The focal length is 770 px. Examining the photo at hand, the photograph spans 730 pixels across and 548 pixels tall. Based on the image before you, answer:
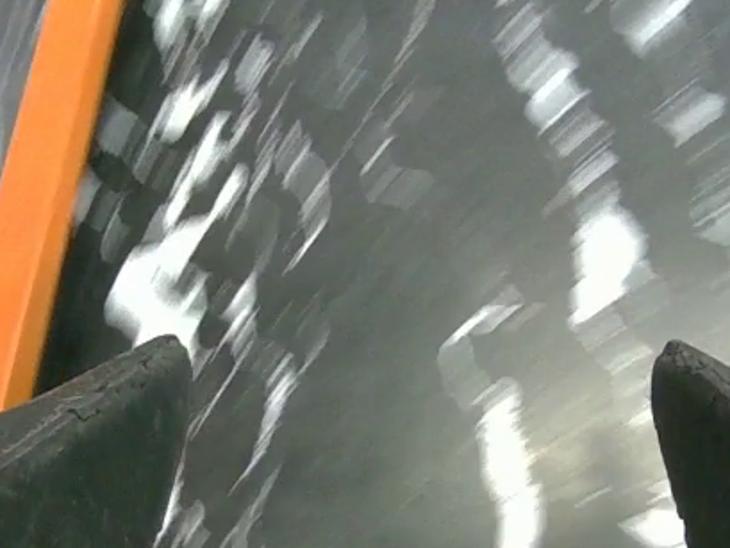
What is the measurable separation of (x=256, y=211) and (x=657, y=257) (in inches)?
4.47

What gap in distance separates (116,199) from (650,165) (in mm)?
156

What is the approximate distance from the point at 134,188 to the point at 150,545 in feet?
0.422

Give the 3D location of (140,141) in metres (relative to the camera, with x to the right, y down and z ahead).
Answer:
(-0.068, -0.040, 0.242)

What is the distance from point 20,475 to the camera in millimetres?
92

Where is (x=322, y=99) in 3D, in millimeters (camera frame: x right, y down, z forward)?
(-12, -53, 236)

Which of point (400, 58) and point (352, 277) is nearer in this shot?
point (352, 277)

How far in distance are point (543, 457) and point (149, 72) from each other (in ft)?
0.553

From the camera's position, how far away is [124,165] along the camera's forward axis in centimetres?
24.0

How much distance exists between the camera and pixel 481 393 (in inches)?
7.81

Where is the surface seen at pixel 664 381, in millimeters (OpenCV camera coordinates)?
(56, 20, 139)

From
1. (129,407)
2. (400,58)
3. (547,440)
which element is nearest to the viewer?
(129,407)

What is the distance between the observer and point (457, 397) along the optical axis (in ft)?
0.652

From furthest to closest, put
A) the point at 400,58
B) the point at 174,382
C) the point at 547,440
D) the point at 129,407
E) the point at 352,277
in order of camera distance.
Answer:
the point at 400,58 → the point at 352,277 → the point at 547,440 → the point at 174,382 → the point at 129,407

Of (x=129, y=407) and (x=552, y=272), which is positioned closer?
(x=129, y=407)

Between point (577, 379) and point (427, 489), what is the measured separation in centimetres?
4.7

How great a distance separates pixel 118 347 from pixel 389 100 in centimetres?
10.5

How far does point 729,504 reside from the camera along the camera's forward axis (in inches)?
4.26

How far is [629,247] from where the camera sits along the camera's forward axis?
0.204 m

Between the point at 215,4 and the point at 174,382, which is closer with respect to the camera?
the point at 174,382

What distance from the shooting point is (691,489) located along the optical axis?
0.125 meters

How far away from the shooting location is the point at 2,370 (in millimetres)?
197

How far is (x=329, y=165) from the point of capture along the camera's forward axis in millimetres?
228
